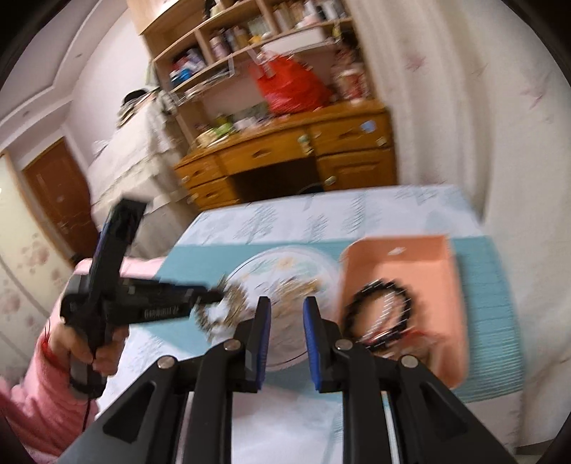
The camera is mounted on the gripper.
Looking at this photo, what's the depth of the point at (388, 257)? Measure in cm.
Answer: It's about 25.9cm away.
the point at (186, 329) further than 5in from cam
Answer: Yep
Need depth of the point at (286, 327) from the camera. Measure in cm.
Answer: Somewhere near 25.7cm.
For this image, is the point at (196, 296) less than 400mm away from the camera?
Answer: Yep
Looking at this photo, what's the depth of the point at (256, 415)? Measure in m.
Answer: The point at (256, 415) sits about 0.182m away.
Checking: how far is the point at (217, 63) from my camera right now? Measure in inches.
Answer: Roughly 32.6in.
